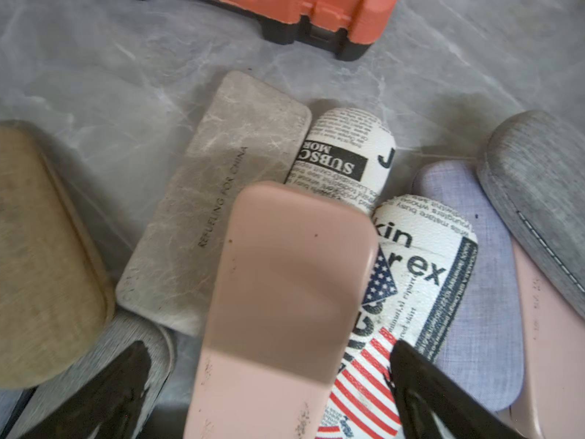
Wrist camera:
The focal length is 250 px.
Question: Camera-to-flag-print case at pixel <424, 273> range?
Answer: about 14.5 cm

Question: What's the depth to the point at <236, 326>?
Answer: about 12.1 cm

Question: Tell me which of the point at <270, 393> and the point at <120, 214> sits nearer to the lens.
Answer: the point at <270, 393>

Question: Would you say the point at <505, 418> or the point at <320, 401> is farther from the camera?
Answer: the point at <505, 418>

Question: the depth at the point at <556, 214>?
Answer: about 15.3 cm

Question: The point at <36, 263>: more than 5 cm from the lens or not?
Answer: yes

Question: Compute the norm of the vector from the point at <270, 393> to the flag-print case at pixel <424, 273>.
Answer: about 10.2 cm

